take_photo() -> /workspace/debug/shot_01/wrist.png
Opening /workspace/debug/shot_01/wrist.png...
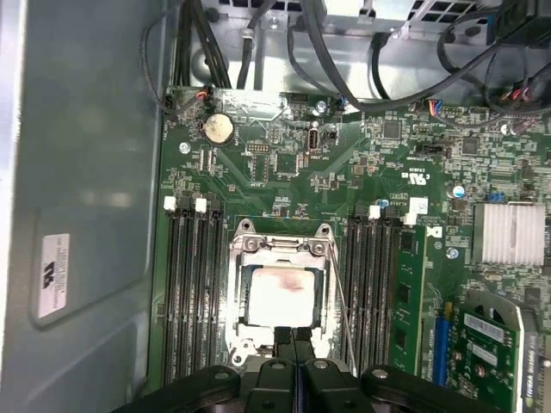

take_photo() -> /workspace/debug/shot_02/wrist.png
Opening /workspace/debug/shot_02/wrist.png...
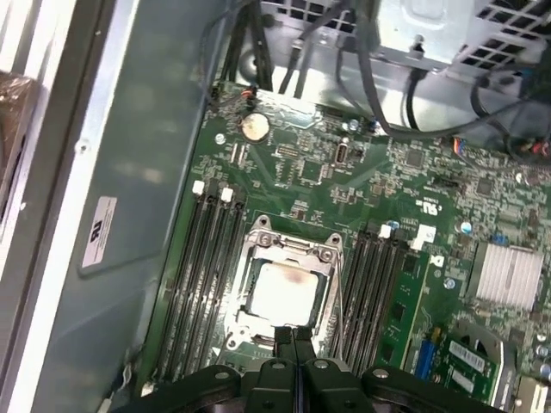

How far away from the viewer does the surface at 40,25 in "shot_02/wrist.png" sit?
around 27.6 cm

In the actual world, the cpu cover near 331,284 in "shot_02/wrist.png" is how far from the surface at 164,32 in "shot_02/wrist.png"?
around 19.2 cm

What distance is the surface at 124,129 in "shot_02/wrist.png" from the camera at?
around 13.9 cm

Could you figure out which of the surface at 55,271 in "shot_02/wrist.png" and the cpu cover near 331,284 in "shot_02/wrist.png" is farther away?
the cpu cover near 331,284 in "shot_02/wrist.png"

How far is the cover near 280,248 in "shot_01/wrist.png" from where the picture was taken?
around 23.5 cm

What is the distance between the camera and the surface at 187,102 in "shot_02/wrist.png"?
around 21.6 cm

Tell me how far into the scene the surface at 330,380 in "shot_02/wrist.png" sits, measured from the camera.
around 10.1 cm

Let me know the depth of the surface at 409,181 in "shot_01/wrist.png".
around 24.4 cm

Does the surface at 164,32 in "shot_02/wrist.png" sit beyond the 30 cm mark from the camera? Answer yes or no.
no

